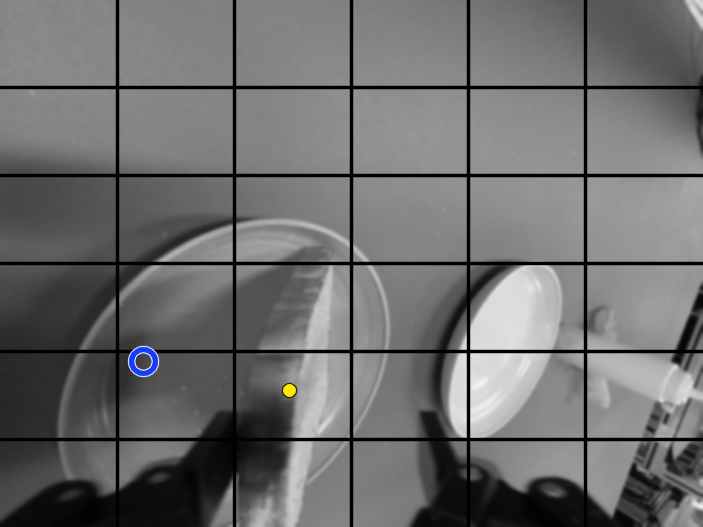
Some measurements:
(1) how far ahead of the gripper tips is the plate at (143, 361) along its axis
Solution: Approximately 0.059 meters
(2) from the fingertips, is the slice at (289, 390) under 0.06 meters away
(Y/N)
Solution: Y
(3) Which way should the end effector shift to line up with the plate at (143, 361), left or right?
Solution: Left
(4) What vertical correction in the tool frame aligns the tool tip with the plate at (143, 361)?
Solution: 0.008 meters up
